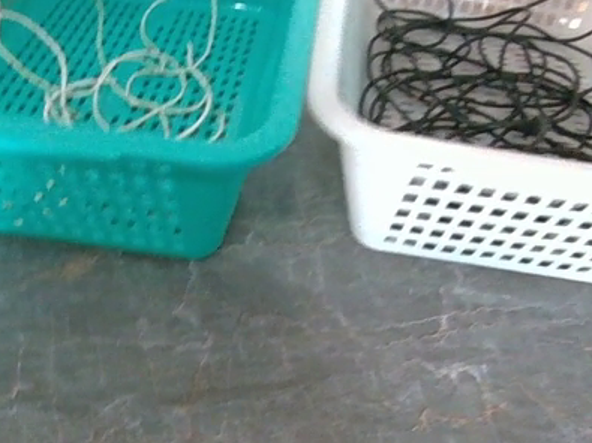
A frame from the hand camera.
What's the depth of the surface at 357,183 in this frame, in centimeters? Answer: 27.6
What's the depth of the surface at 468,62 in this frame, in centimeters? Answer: 46.7
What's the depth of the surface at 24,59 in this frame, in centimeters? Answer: 42.5
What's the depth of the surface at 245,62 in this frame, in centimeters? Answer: 45.1
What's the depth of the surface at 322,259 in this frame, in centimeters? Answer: 32.7
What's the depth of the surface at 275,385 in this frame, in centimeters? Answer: 27.0
